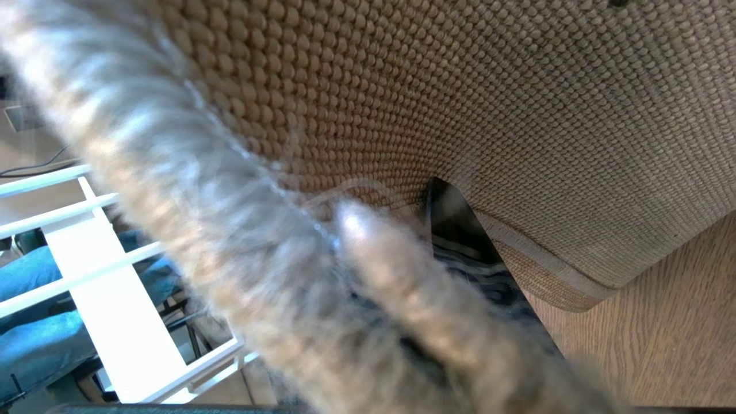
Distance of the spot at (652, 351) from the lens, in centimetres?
Approx. 36.2cm

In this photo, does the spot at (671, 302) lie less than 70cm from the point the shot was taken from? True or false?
True

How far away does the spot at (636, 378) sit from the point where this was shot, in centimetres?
Approx. 38.5cm

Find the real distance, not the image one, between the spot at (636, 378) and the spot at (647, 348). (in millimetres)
Approx. 45mm

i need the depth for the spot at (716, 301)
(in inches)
Approx. 12.0in

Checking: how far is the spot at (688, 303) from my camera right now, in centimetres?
Approx. 32.2cm

